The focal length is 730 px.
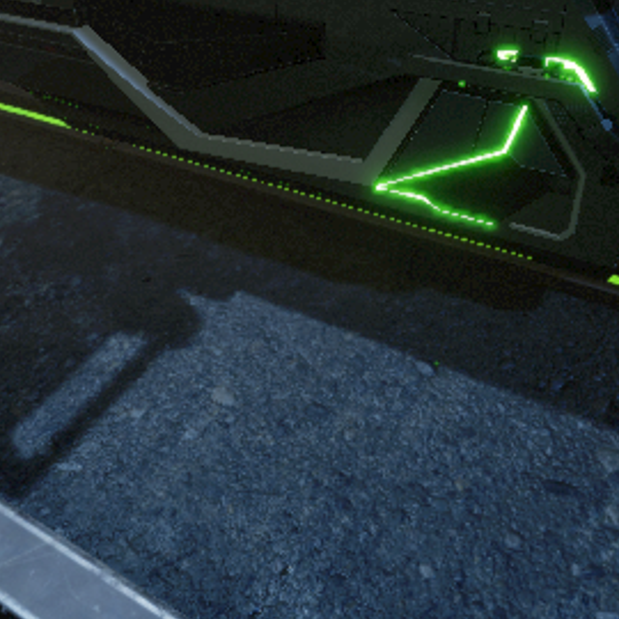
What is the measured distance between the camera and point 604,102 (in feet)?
22.7

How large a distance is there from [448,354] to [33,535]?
487 cm

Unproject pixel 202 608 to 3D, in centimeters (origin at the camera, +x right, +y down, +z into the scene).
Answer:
(-95, 247, 676)

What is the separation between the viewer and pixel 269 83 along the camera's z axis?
332 inches

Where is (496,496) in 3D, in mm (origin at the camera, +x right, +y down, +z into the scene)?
(1738, 1684, 7575)

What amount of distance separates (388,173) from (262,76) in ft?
6.33

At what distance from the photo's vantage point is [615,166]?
7622 mm

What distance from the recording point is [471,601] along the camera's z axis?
685cm

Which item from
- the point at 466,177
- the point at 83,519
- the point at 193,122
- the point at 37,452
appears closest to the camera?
the point at 83,519

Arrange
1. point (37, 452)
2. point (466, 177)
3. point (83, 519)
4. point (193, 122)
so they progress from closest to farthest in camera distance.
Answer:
point (83, 519) < point (37, 452) < point (466, 177) < point (193, 122)

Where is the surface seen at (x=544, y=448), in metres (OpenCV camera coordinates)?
(2.33, 1.30, 7.98)

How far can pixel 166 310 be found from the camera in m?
9.49

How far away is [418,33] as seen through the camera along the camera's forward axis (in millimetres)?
7179

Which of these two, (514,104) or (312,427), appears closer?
(514,104)

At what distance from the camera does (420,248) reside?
10390 mm

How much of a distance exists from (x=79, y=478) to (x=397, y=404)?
3.43 meters

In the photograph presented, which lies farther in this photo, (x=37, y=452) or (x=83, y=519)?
(x=37, y=452)

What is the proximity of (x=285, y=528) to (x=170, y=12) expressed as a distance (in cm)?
601

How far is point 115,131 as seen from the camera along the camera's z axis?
1096cm

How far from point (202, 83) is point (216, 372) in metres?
3.66

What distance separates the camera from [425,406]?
27.4ft

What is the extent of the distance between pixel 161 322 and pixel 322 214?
119 inches

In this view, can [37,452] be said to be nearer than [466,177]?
Yes
